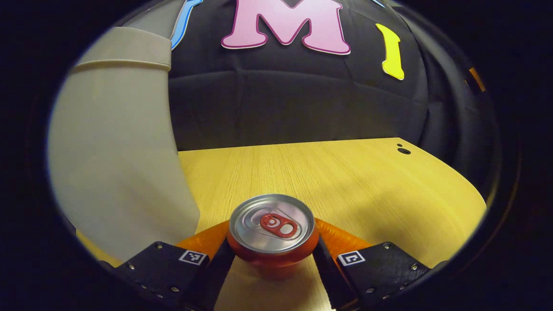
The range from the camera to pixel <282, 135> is 466 millimeters.
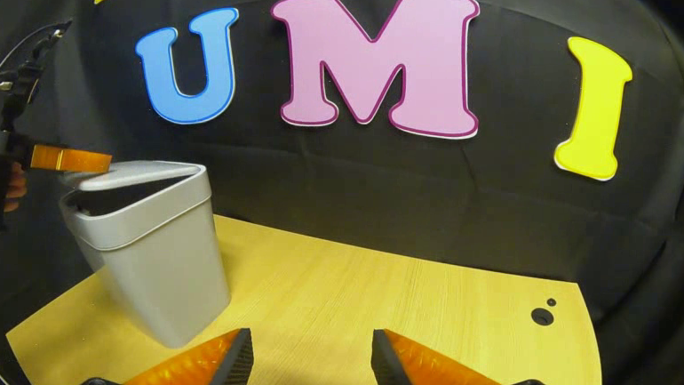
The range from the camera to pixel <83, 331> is 326 millimeters.
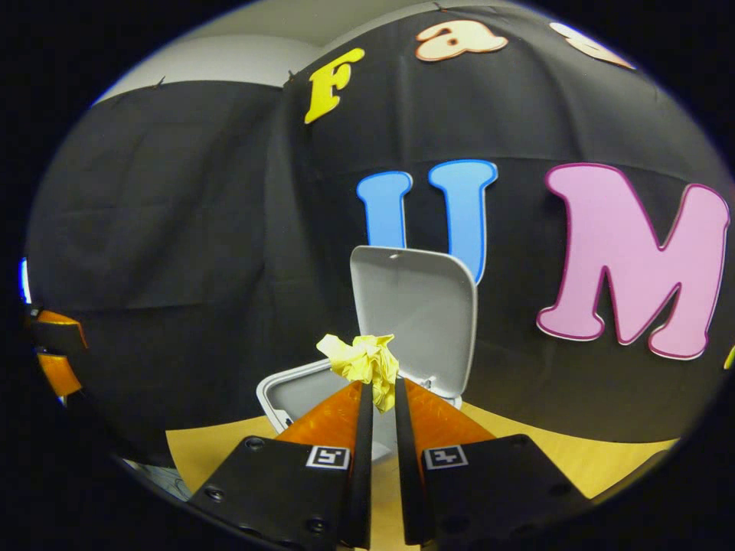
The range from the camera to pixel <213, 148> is 594 millimeters.
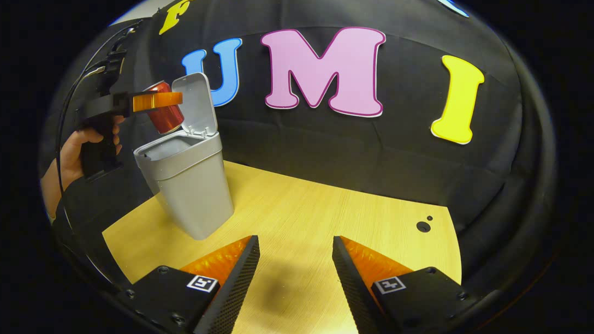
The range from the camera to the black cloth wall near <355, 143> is 528 millimeters.
